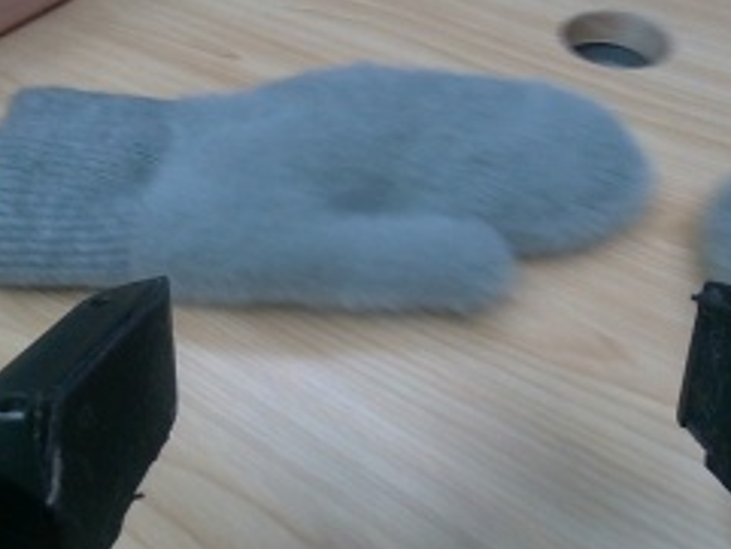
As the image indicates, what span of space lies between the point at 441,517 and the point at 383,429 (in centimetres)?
2.8

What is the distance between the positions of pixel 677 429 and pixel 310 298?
0.109m

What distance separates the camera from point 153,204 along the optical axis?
0.656 feet

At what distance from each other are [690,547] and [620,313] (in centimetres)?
7.1

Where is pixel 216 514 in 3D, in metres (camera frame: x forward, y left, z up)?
(0.167, 0.038, -0.062)

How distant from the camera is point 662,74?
0.943ft

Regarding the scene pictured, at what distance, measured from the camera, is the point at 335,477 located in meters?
0.173

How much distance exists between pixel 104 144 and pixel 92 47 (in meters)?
0.125

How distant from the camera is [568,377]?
192 millimetres

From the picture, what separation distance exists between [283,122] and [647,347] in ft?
0.438

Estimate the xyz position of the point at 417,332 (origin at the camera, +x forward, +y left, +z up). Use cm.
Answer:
(20.2, -1.6, -1.8)

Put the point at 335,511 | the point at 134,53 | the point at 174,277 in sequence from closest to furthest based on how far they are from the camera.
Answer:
the point at 335,511
the point at 174,277
the point at 134,53

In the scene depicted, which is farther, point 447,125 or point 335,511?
point 447,125

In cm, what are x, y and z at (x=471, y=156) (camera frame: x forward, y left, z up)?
(21.2, -3.4, 3.8)

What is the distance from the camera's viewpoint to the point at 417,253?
0.630ft

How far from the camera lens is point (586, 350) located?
197 mm

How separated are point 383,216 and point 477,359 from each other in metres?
0.051

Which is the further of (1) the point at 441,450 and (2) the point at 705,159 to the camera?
(2) the point at 705,159

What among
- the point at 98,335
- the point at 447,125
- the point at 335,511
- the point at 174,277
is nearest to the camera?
the point at 98,335

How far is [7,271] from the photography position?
20.0 centimetres

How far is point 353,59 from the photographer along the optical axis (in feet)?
0.982

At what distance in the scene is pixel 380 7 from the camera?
32.9 centimetres
